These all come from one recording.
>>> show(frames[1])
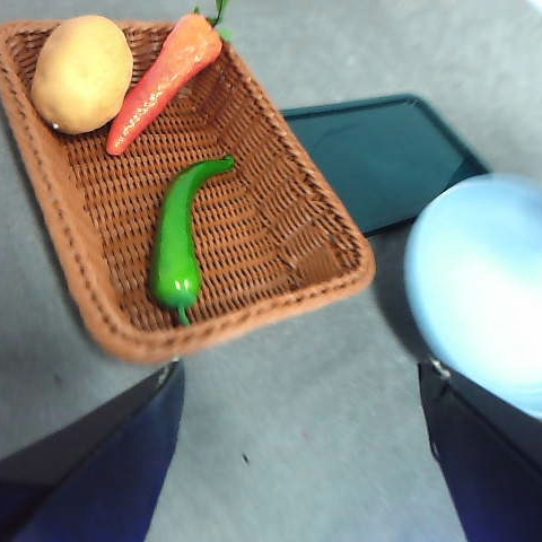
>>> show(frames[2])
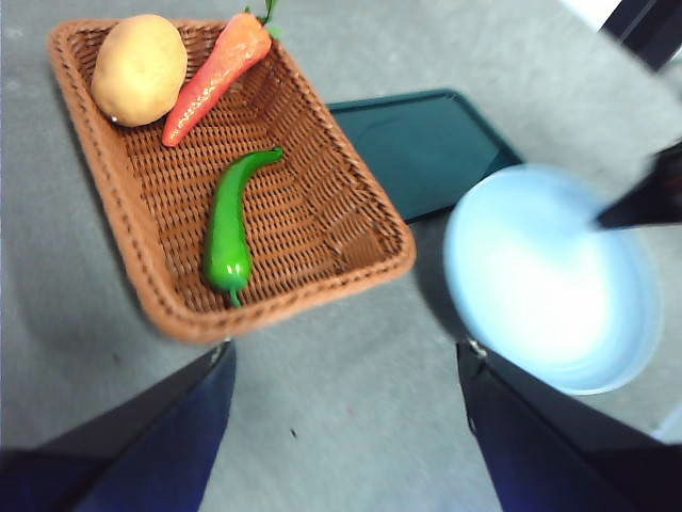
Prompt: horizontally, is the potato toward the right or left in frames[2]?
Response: left

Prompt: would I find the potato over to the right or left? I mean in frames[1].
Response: left

